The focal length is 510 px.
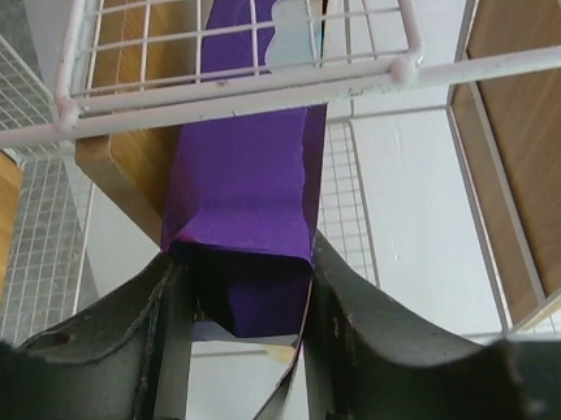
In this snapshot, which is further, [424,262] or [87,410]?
[424,262]

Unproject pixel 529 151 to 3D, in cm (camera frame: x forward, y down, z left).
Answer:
(29.0, -3.3, -13.9)

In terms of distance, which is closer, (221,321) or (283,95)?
(283,95)

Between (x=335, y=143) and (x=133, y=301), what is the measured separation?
1.200 ft

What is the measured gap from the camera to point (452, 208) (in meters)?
0.609

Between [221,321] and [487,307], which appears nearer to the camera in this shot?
[221,321]

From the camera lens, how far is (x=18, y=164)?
18.30 inches

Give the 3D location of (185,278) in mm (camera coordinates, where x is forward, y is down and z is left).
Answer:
(119, 16, 22)

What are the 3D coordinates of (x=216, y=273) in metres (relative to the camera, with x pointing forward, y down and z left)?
(0.121, 0.015, 0.015)

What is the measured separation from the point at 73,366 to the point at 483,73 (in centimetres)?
9.0

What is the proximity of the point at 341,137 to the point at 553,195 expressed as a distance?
0.205m

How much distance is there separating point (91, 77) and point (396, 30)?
0.475 m

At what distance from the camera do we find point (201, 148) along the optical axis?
12.3 cm

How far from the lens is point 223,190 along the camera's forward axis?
118mm

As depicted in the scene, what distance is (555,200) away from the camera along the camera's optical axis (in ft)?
0.874

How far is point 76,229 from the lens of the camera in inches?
22.65

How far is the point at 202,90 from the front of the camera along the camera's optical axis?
0.105 m

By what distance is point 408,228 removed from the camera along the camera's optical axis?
61.8 cm

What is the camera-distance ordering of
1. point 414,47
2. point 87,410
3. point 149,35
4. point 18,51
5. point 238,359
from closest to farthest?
point 87,410
point 414,47
point 149,35
point 18,51
point 238,359

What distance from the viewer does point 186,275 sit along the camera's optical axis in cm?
12.0

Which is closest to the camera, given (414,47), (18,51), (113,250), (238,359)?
(414,47)

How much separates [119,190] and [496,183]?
0.294 meters
